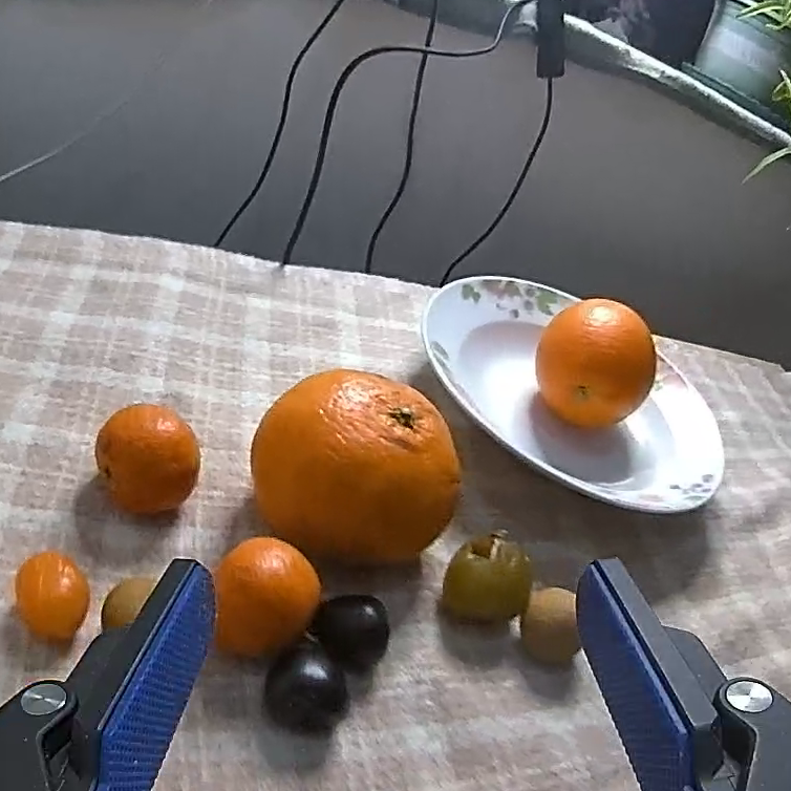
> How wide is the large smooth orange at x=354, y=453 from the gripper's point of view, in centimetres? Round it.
7
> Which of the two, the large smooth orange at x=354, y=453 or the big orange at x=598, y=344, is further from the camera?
big orange
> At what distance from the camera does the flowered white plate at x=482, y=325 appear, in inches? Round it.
14
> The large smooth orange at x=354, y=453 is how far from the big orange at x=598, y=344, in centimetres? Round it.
16
